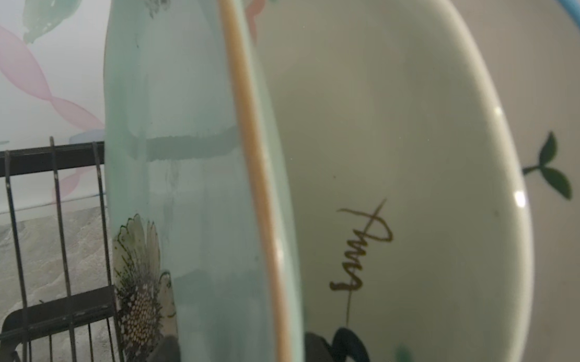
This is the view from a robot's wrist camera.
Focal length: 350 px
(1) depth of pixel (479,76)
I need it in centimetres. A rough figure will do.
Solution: Maybe 7 cm.
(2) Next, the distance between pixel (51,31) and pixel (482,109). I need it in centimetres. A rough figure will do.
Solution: They're about 40 cm apart.
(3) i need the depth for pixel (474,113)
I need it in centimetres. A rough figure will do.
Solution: It's 7 cm away.
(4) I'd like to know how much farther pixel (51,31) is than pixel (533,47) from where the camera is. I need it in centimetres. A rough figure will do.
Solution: by 22 cm
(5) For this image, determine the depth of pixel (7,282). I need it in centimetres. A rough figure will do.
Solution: Its depth is about 36 cm.
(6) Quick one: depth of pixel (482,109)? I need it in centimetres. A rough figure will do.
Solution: 7 cm, roughly.
